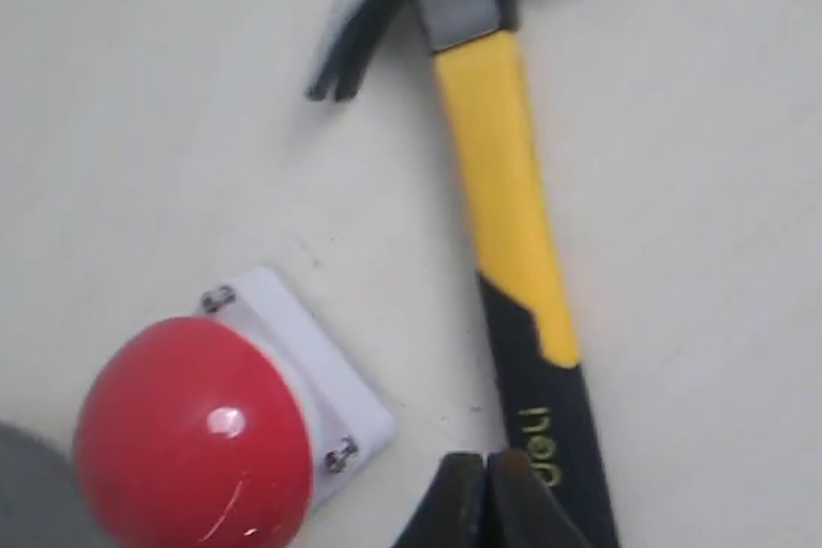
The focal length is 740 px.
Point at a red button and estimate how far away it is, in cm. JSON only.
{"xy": [191, 446], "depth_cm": 23.3}
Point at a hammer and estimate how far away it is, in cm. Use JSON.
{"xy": [465, 6], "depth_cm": 21.1}
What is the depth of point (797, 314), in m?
0.217
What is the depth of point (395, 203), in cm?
25.8
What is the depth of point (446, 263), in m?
0.256
